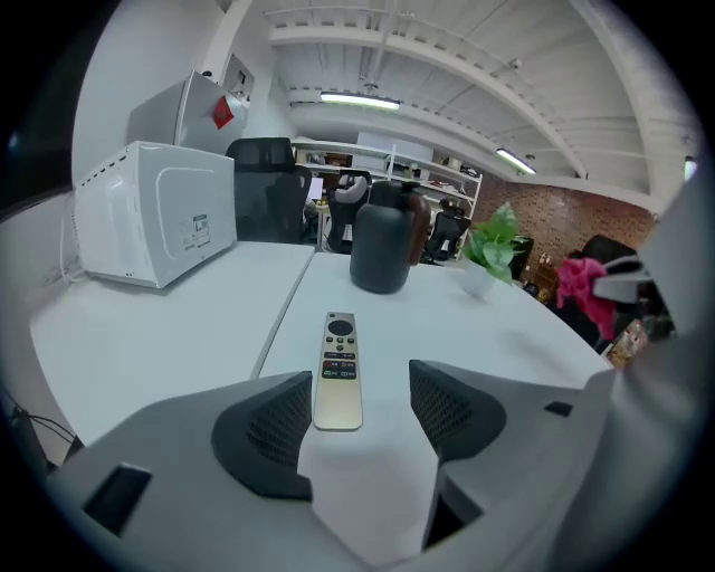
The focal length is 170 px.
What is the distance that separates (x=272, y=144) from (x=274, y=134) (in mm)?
2297

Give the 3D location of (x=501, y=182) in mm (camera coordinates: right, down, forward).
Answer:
(4033, -2854, 3544)

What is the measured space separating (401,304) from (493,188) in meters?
5.950

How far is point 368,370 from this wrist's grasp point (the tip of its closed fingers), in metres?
0.097

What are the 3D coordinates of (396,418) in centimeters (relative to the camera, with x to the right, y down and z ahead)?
(3.7, 13.9, 14.2)

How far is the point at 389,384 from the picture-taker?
0.177m

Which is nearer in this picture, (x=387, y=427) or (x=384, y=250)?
(x=387, y=427)

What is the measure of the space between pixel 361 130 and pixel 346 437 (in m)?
4.422

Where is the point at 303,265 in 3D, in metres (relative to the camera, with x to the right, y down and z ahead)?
(-0.138, -0.042, 0.399)

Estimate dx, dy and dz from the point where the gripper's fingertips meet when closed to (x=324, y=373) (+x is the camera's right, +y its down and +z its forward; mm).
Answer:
(-45, 42, 52)

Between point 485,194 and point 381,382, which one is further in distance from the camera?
point 485,194

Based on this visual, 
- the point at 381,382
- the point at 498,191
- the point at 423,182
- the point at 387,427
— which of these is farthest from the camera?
the point at 498,191

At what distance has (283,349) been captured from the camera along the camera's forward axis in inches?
7.71

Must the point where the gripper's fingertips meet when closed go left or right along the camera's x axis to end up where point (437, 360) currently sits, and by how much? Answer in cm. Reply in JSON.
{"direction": "right", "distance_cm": 10.3}

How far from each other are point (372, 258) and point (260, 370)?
0.255 meters

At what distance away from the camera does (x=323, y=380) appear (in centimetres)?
15.5

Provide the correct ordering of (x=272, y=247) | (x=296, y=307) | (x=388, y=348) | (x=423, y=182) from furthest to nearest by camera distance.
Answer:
(x=423, y=182) → (x=272, y=247) → (x=296, y=307) → (x=388, y=348)

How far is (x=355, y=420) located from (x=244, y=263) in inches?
15.98

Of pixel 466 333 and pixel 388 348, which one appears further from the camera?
pixel 466 333

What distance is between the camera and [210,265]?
326mm

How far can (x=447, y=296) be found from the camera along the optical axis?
0.390 m

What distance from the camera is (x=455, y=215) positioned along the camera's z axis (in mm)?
2053

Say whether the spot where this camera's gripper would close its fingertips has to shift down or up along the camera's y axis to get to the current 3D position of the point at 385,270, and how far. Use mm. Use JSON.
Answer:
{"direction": "up", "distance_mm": 76}

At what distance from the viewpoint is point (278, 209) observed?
758 mm

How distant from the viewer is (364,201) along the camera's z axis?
1.440 m

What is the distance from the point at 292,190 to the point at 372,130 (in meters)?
3.535

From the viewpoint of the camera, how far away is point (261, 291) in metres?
0.281
